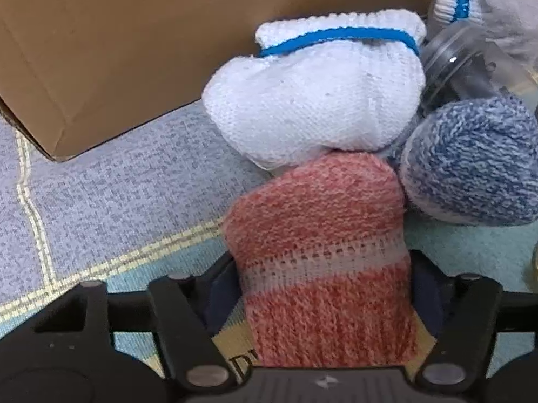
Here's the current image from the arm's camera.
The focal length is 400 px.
If detections are sorted by top-left-origin y in ascending order, which comes first, the yellow card at (x=236, y=354) or the grey sock at (x=509, y=9)?
Answer: the grey sock
Which image direction, left or right, takes a centred tool toward the grey sock at (x=509, y=9)?
Answer: right
Considering only the blue sock at (x=476, y=160) and the grey sock at (x=509, y=9), is the grey sock at (x=509, y=9) in the background or the foreground?
Answer: the background
To push the red sock at (x=325, y=257) toward the grey sock at (x=509, y=9), should I put my hand on the right or left side of the red sock at (x=325, y=257), as seen from the camera?
Answer: left
If a scanner moves across this frame left to right, which of the white sock at (x=314, y=102) or the blue sock at (x=476, y=160) gets scanned earlier?
Answer: the white sock
